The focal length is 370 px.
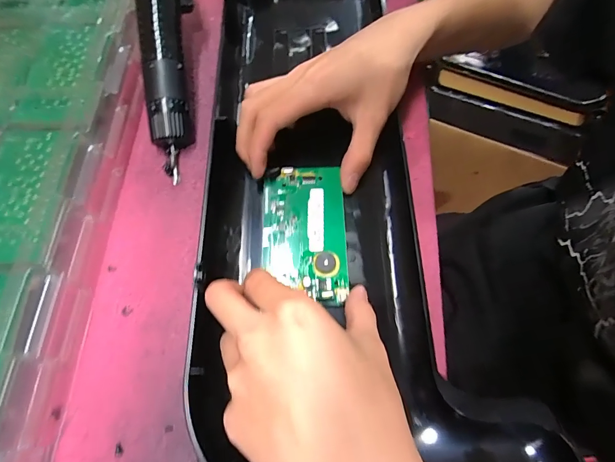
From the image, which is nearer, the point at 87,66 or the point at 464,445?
the point at 464,445

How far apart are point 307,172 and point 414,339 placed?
0.145 metres

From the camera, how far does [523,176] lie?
64.0 centimetres

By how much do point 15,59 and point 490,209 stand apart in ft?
1.756

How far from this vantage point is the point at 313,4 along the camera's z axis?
0.387 metres

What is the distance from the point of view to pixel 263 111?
0.872 feet

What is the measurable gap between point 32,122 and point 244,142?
172 millimetres

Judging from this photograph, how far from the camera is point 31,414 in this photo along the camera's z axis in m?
0.227

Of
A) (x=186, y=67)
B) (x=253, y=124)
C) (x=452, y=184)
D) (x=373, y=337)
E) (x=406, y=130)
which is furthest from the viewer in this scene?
(x=452, y=184)

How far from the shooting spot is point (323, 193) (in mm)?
284

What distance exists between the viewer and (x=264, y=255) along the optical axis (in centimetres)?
26.9

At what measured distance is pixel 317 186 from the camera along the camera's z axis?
28.7cm

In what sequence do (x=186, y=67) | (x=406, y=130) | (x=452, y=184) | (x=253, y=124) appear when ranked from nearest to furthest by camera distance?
(x=253, y=124) → (x=406, y=130) → (x=186, y=67) → (x=452, y=184)

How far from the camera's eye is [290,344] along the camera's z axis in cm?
16.9

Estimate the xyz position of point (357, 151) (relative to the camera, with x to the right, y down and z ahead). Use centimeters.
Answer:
(3.7, -5.8, 27.3)

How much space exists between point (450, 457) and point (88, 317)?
9.81 inches

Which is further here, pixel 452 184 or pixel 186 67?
pixel 452 184

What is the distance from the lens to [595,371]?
28.4 centimetres

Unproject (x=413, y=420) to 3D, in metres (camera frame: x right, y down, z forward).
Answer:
(0.063, 0.113, 0.222)

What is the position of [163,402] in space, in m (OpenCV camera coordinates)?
(-0.091, 0.109, 0.237)

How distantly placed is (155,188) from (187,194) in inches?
1.10

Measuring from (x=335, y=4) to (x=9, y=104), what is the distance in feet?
1.013

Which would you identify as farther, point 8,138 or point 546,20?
point 546,20
